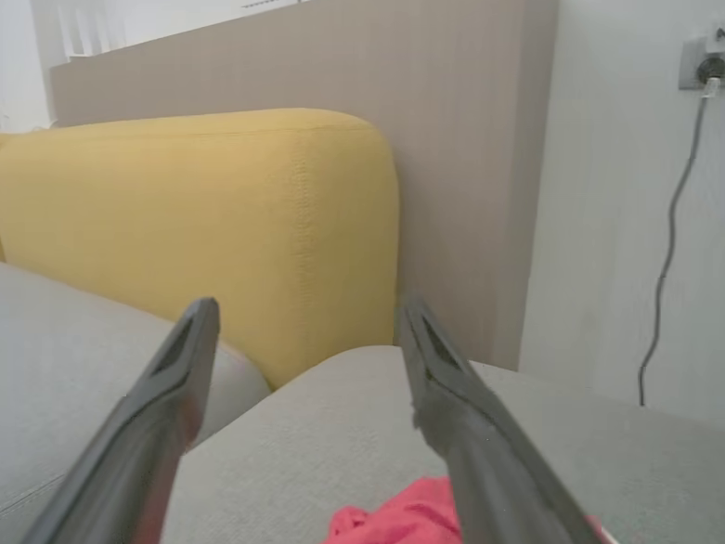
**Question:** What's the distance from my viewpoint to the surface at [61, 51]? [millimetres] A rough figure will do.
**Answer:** 1413 mm

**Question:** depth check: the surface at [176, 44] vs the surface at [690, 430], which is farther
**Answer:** the surface at [176, 44]

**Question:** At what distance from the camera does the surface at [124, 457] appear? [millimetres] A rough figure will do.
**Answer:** 59 mm

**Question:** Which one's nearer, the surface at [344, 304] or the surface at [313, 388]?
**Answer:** the surface at [313, 388]

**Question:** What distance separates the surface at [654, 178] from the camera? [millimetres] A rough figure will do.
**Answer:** 876 mm

